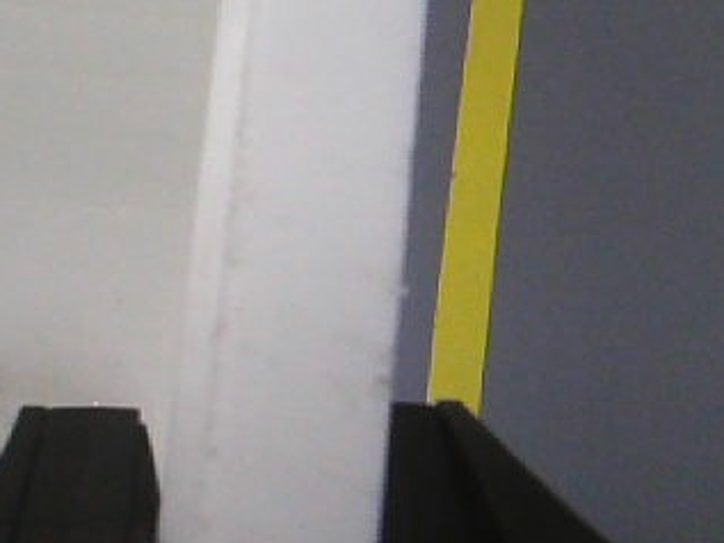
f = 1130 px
Depth of the point at <578, 1> from the viewer?
124.6 cm
Please report the distance between the lens and the point at <199, 297>.
8.2 cm
So how far away from us is the point at <672, 17> in this picture?
121.4 cm
